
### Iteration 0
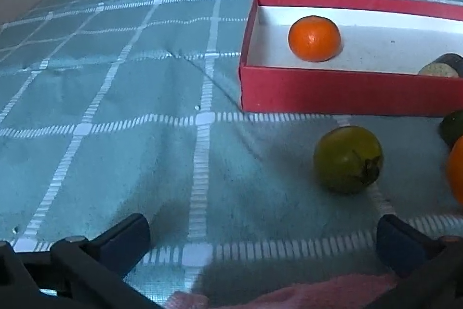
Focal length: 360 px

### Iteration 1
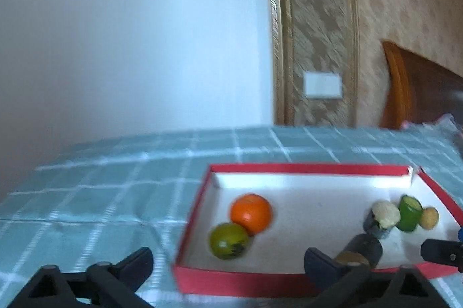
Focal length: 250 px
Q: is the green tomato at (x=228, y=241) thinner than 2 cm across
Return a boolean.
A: False
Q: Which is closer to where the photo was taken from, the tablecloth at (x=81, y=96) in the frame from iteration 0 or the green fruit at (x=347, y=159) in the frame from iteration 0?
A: The green fruit.
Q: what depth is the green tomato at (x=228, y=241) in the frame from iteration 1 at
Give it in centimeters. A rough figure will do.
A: Approx. 21 cm.
